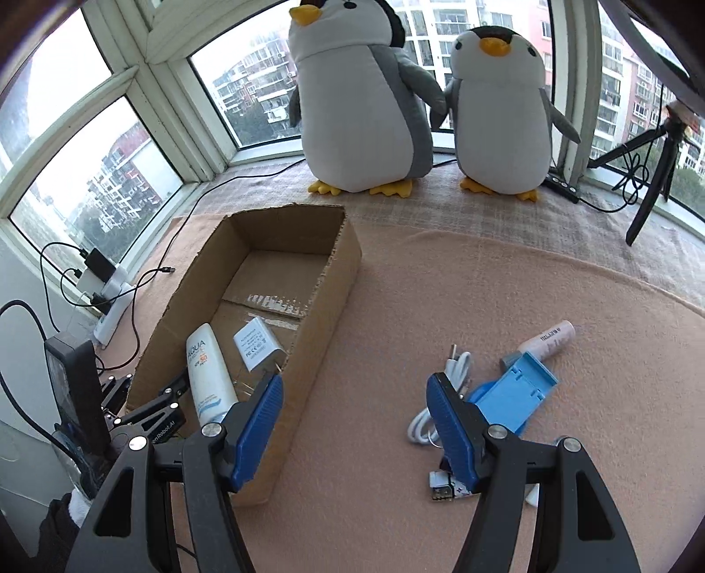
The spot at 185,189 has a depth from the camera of 518 mm.
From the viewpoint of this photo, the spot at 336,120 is 262 mm away.
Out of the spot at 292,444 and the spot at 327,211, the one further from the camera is the spot at 327,211.
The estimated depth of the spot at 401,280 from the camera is 256 mm.
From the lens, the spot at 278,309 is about 267 mm away.
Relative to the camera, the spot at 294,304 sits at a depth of 265 mm.
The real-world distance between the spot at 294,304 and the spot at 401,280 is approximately 107 mm.
